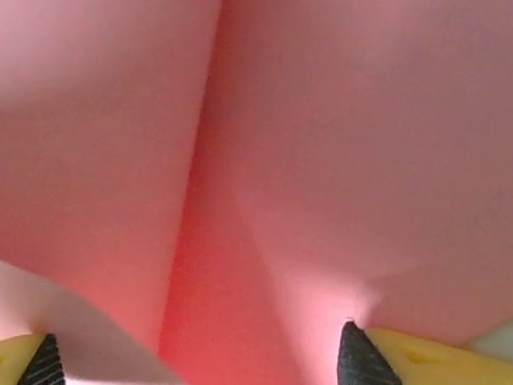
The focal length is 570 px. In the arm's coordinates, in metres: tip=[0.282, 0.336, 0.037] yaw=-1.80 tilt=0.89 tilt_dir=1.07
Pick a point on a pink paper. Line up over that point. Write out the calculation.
Pink paper: at (362, 143)
Where the gripper would land: (298, 306)
Offset right in the image: about 0.012 m
Offset up in the image: about 0.035 m
Image right, in the arm's axes = (cos(yaw), sin(yaw)) = (cos(-1.80), sin(-1.80)) = (-0.227, -0.974)
Image up, in the arm's axes = (-sin(yaw), cos(yaw)) = (0.974, -0.227)
Move = offset right * image right + offset up * image up = 0.012 * (-0.227, -0.974) + 0.035 * (0.974, -0.227) = (0.031, -0.020) m
New position = tip + move = (0.282, 0.336) + (0.031, -0.020) = (0.313, 0.316) m
Length of the move = sqrt(0.031^2 + (-0.020)^2) = 0.037 m
Lined up already (within 0.02 m)? 0.037 >= 0.02, so no
